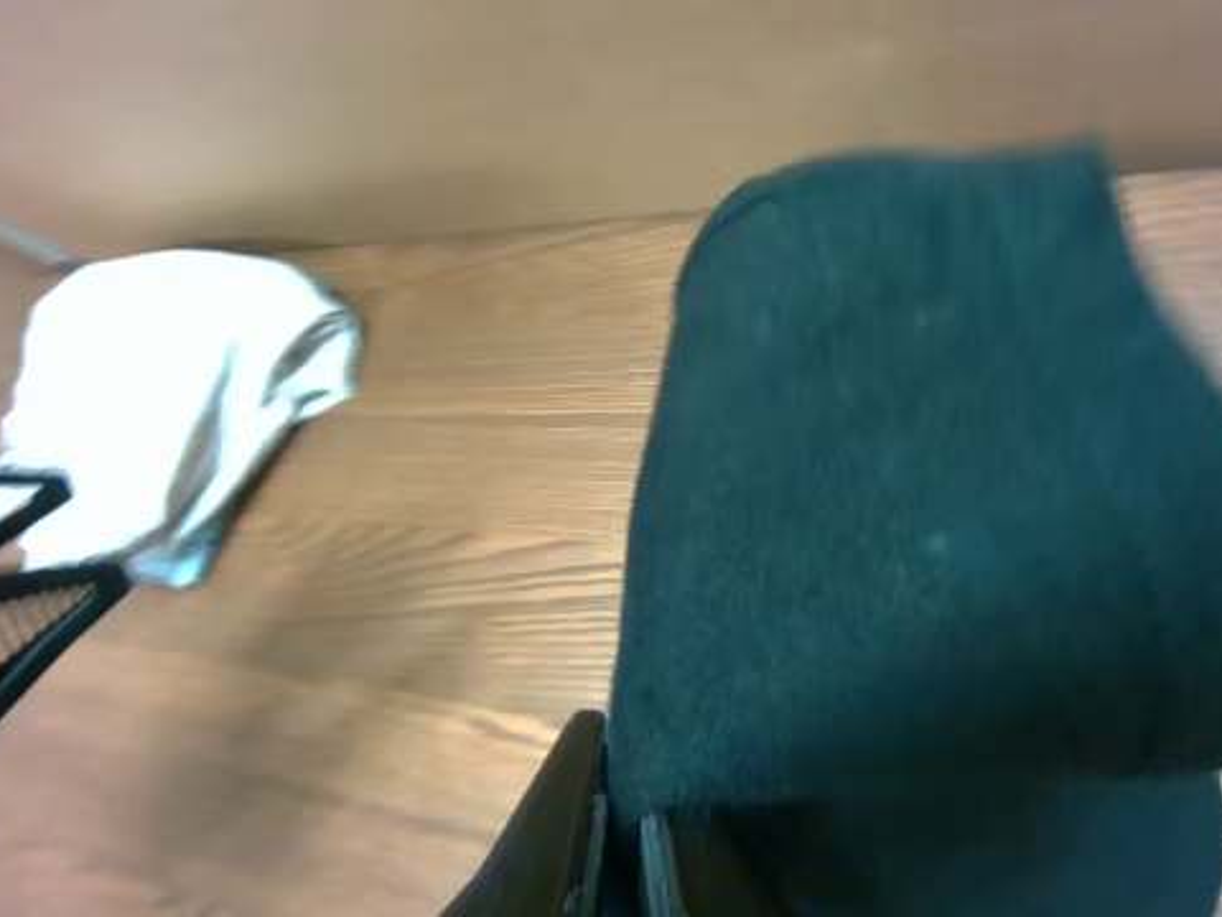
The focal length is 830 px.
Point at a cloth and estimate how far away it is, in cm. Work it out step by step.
Position in the image: (189, 345)
Edge pixels: (154, 578), (198, 250)
Span in the image = √((198 − 154)² + (578 − 250)²) = 331 px
Actual span ≈ 27.6 cm
Distance = focal length × actual span ÷ span in the image = 830 × 27.6 ÷ 331 = 69.2 cm
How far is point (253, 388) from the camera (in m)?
0.65
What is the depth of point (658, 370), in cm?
59.1
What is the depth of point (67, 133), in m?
0.61
